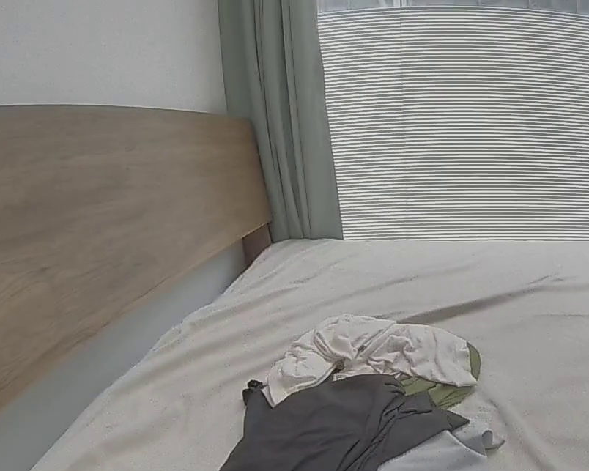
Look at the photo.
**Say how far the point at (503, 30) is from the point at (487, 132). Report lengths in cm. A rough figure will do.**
41cm

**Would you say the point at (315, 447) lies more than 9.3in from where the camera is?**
yep

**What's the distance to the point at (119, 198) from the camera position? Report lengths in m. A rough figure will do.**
0.77m

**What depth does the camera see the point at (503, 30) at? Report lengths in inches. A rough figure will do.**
49in

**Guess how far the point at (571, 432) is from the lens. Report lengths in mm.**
354mm

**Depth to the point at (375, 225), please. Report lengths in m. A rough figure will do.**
1.52m

